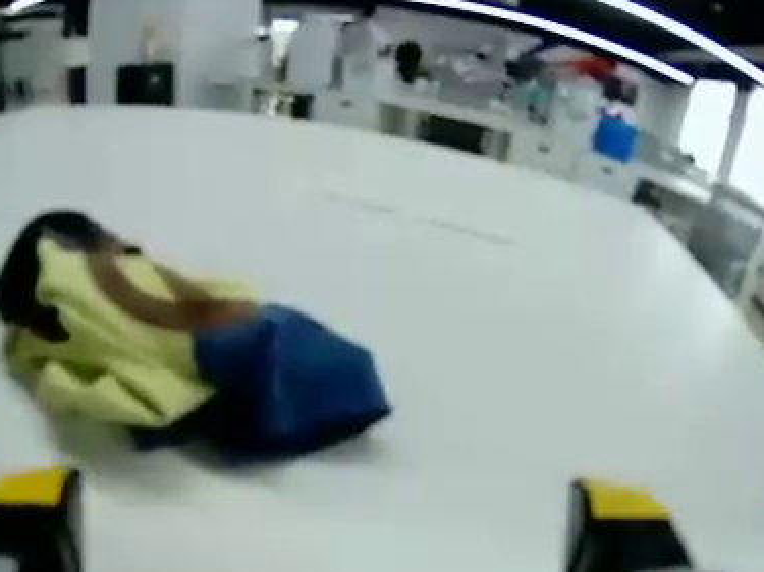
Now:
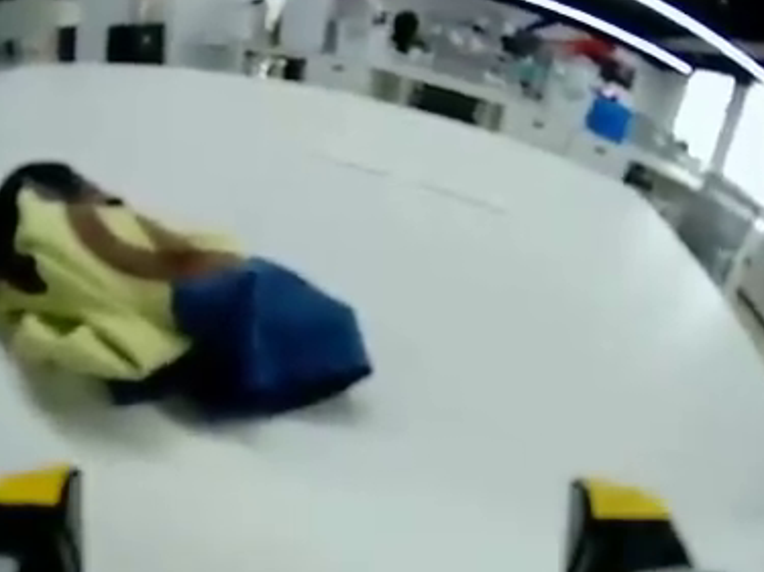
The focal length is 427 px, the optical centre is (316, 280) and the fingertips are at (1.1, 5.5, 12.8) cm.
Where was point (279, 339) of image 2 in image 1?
[300, 387]
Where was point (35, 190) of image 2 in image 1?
[55, 240]
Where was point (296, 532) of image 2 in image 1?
[318, 570]
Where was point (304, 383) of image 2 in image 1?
[324, 427]
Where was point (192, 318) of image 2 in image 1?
[215, 367]
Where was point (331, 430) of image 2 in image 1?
[350, 470]
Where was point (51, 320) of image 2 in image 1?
[75, 369]
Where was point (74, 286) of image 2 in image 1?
[96, 335]
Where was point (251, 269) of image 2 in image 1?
[269, 317]
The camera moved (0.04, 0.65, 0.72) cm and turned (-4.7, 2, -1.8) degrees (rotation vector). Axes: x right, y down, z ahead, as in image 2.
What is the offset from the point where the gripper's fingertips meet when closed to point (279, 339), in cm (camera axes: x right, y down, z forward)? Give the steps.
Match in image 1: (300, 387)
Lens distortion: small
With the camera's turn undone = (300, 387) rotated by (4.7, -2, 1.8) degrees = (283, 350)
Shift in y = 350 - 339 = 11 px
Pixels from centre = 350 - 280 = 70 px
Depth = (focal length * move down - pixels from centre * move ahead) / shift = (427 * 0.65 - 70 * 0.72) / 11 = (277.55 - 50.4) / 11 = 227.15 / 11 = 20.7 cm
Right of the camera = (x - centre x) * depth / focal length = (279 - 316) * 20.7 / 427 = -1.8 cm
Down from the camera = (y - centre y) * depth / focal length = (339 - 280) * 20.7 / 427 = 2.9 cm
From the fingertips = (right, down, depth) - fingertips = (-1.8, 2.9, 20.7) - (1.1, 5.5, 12.8) = (-2.9, -2.6, 7.9) cm
Between the fingers? no
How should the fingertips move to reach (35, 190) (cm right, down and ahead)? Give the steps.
Match in image 1: (55, 240)
Lens distortion: too large to triangulate
Estimated depth ≈ 22.6 cm
Right of the camera ≈ -18.0 cm
Down from the camera ≈ -5.8 cm
From the fingertips = (right, down, depth) - fingertips = (-18.0, -5.8, 22.6) - (1.1, 5.5, 12.8) = (-19.1, -11.3, 9.8) cm
Between the fingers? no
